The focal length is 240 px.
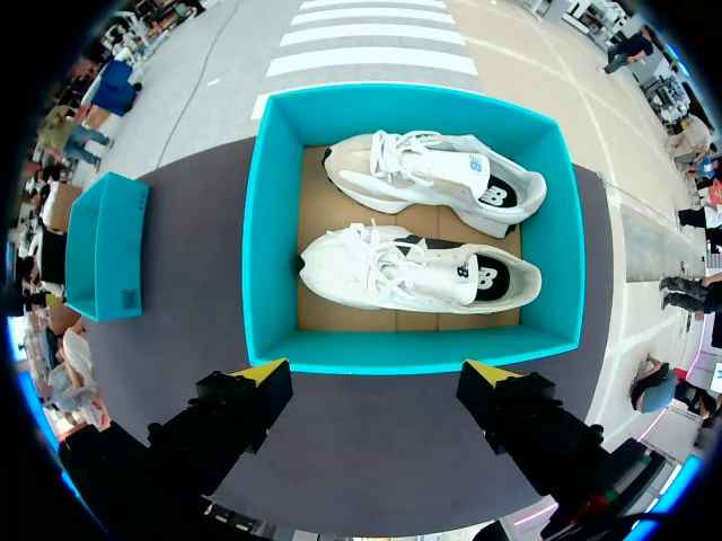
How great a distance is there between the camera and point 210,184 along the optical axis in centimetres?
33.2

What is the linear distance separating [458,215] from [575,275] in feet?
0.625

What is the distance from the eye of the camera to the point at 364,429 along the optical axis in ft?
1.121

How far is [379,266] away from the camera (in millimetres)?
250

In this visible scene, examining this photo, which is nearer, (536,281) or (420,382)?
(536,281)

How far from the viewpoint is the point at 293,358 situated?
21.2cm

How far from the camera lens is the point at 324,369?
0.200 metres

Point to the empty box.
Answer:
[100,249]

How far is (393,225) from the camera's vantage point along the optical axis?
31.0 cm

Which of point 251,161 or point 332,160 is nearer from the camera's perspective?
point 332,160

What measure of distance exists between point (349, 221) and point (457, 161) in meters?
0.170

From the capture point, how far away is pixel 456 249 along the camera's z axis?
239 millimetres

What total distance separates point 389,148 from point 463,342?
0.244m

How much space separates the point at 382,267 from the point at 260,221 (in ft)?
0.450

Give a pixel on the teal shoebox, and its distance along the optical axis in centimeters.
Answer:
(272, 259), 24.9 centimeters

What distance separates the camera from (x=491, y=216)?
256 mm

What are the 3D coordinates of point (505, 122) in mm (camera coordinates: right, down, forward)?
(170, -204, 229)

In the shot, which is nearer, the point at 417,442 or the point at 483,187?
the point at 483,187

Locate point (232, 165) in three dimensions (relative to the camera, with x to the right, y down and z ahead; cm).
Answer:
(-25.5, -19.9, 33.2)
